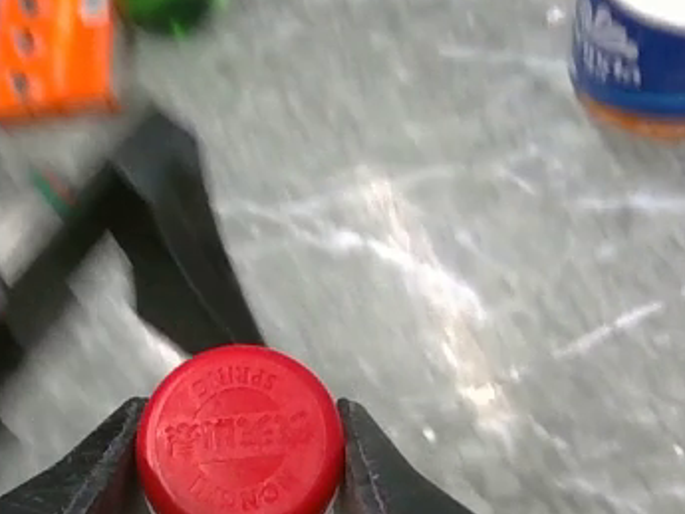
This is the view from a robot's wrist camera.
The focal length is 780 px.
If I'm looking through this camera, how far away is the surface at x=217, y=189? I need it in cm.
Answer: I'd say 48.3 centimeters.
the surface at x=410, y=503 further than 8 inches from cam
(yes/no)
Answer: no
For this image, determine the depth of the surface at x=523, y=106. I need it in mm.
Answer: 467 millimeters from the camera.
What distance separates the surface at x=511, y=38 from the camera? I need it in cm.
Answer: That's 48.3 centimeters.
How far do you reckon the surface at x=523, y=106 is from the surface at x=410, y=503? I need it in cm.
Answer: Roughly 40.3 centimeters in a straight line.
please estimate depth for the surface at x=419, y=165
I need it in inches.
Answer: Somewhere near 18.3 inches.
